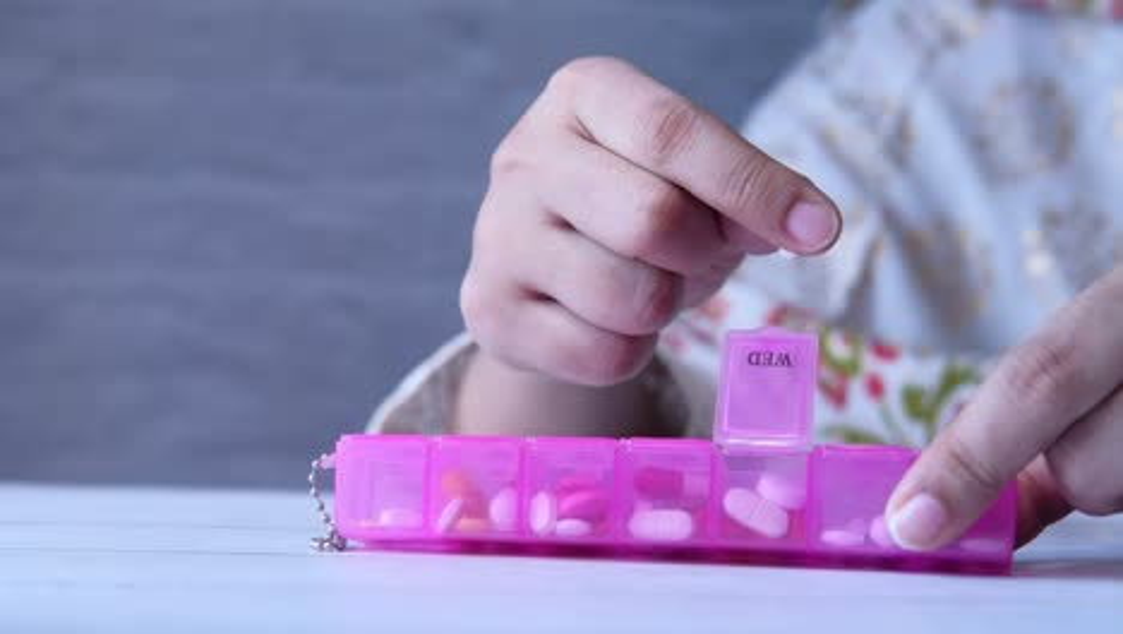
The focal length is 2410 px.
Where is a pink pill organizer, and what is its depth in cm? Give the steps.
Pixel: (658, 488)
Edges: (337, 488), (1013, 488)
Size in pixels = 1013 - 337 = 676 px
Real size ≈ 14.8 cm
Distance = focal length · real size / size in pixels = 2410 · 14.8 / 676 = 52.8 cm
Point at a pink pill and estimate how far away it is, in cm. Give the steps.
Pixel: (754, 512)
Edges: (725, 495), (785, 529)
Size in pixels = √((785 - 725)² + (529 - 495)²) = 69 px
Real size ≈ 1.5 cm
Distance = focal length · real size / size in pixels = 2410 · 1.5 / 69 = 52.4 cm
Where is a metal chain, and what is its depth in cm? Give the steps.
Pixel: (325, 512)
Edges: (315, 459), (332, 551)
Size in pixels = √((332 - 315)² + (551 - 459)²) = 94 px
Real size ≈ 2.1 cm
Distance = focal length · real size / size in pixels = 2410 · 2.1 / 94 = 53.8 cm
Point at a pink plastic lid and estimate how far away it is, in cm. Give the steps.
Pixel: (766, 387)
Edges: (749, 445), (785, 330)
Size in pixels = √((785 - 749)² + (445 - 330)²) = 121 px
Real size ≈ 2.7 cm
Distance = focal length · real size / size in pixels = 2410 · 2.7 / 121 = 53.8 cm
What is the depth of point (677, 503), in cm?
52.7
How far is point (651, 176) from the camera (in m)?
0.58
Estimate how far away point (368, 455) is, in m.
0.54
